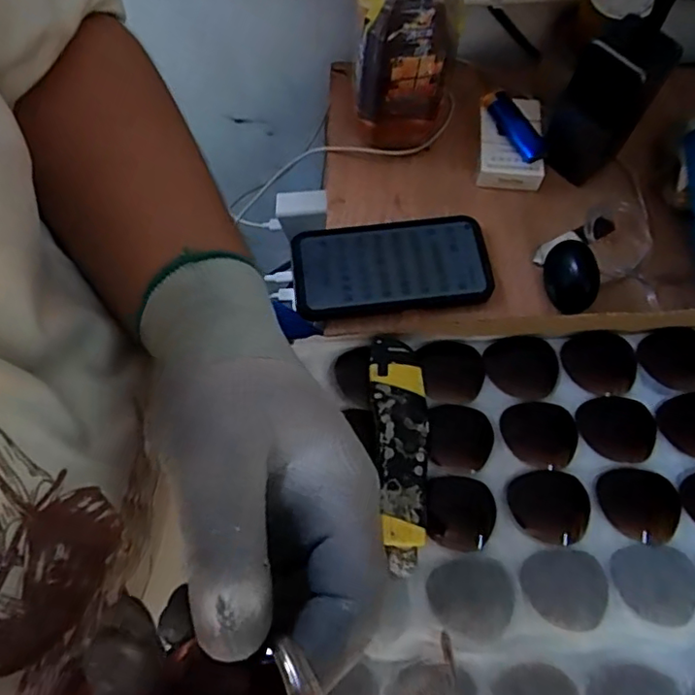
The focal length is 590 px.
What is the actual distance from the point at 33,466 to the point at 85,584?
0.191 feet

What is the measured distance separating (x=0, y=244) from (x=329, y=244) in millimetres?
337

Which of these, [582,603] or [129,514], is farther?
[582,603]

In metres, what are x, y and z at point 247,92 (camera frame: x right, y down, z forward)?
(-0.117, -0.296, 0.673)

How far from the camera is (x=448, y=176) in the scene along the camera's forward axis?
56.3cm

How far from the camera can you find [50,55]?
25.5 centimetres

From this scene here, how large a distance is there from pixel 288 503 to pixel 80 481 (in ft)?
0.304

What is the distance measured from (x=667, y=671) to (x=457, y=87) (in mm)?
520

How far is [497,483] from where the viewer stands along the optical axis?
0.426m

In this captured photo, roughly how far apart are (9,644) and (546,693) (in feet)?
1.012

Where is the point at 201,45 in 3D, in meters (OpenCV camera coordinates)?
(-0.160, -0.331, 0.630)

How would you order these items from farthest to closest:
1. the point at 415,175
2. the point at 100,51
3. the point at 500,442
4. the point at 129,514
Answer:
the point at 415,175
the point at 500,442
the point at 100,51
the point at 129,514

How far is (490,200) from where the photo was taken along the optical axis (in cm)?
55.1

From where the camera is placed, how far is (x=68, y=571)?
235mm

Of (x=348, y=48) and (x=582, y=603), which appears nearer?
(x=582, y=603)

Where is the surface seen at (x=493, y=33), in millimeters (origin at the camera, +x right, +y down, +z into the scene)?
(146, -315, 588)

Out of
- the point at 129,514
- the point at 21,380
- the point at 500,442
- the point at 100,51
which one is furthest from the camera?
the point at 500,442

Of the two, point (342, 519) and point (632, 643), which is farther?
point (632, 643)

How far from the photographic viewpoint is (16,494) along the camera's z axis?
0.214 metres

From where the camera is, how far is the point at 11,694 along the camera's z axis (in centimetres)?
22.6

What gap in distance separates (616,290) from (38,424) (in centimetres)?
45.2

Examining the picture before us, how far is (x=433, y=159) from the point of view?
57.2cm

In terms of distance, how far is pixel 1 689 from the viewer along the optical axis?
0.735 ft
